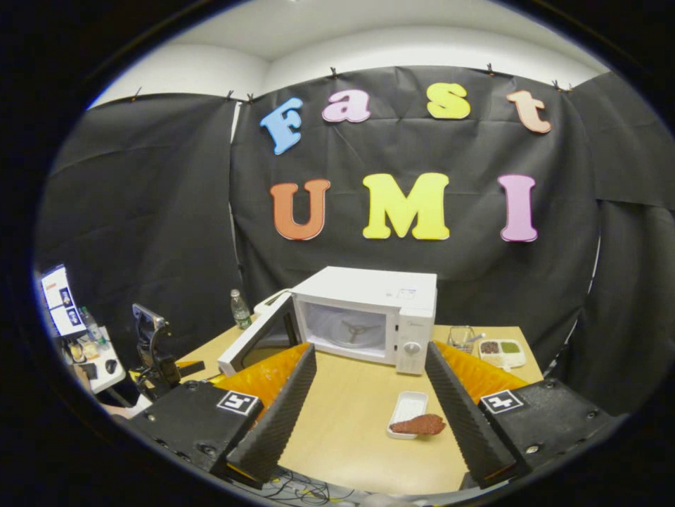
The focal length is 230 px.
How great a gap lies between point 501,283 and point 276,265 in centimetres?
109.8

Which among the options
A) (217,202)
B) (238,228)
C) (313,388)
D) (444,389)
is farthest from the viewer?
(238,228)

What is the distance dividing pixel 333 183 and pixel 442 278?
2.209 feet

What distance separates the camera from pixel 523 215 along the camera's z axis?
656 millimetres

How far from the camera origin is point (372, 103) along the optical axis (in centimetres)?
84.3

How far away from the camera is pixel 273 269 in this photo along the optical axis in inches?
46.73

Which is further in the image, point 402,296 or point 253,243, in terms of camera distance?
point 253,243

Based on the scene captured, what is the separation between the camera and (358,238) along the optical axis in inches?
38.90

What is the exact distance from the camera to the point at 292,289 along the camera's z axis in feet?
2.238

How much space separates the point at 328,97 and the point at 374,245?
0.903 meters

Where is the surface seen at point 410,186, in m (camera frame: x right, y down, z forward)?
(0.300, -0.321, 0.865)

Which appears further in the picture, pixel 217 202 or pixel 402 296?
pixel 217 202

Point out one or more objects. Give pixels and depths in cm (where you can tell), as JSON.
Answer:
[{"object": "small white dish", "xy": [406, 408], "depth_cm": 39.9}, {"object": "tabletop", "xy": [362, 430]}, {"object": "microwave oven", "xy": [368, 317]}]

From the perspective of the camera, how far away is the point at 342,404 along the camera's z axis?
1.487 ft

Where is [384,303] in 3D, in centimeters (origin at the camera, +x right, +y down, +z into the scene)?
(11.8, 14.2, 54.6)

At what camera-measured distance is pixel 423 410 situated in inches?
14.71

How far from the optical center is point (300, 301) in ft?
2.153

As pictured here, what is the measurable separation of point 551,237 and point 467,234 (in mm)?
397
